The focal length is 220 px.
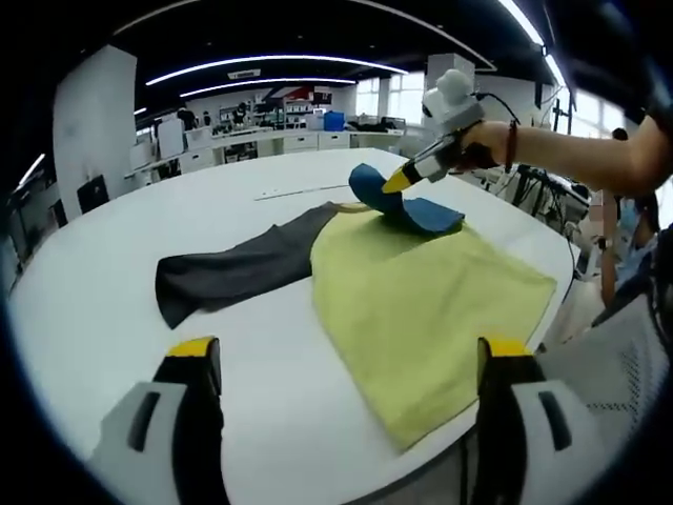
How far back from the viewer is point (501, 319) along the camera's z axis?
220mm

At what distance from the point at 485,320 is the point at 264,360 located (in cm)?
25.1

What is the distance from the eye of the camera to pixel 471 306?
24.1 centimetres

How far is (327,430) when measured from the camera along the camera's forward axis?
0.130 m

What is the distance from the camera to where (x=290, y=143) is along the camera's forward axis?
2178 mm

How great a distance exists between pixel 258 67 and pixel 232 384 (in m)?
6.762

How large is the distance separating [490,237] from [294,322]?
0.408m

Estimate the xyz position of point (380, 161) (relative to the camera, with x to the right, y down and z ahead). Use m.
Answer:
(0.144, -0.368, 0.901)

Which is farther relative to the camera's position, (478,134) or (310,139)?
(310,139)

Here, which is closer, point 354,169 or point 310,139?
point 354,169

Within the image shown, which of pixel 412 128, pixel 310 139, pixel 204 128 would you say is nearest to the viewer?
pixel 204 128

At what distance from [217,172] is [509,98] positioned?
5.578 meters

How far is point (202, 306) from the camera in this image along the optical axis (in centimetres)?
22.6

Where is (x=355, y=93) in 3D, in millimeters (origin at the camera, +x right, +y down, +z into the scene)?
(311, -5188, 6193)

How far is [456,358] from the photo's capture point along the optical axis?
0.182m

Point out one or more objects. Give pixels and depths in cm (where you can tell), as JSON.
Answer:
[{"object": "dark grey sleeve", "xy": [237, 271], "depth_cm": 27.8}, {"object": "round white desk", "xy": [104, 315]}]

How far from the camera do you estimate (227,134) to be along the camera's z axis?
396.6 cm

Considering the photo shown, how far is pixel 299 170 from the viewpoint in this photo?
73.5 cm
